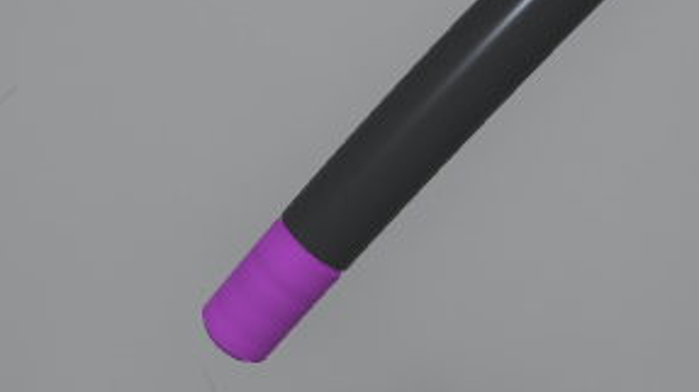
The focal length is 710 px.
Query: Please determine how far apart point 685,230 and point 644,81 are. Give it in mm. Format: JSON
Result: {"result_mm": 16}
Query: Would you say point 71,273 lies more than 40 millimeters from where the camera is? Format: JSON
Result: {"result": true}
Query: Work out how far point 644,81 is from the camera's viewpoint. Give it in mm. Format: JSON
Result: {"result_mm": 68}
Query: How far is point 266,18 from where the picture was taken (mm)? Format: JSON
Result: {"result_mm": 75}
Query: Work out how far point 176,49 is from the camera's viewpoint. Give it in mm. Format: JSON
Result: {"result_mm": 78}
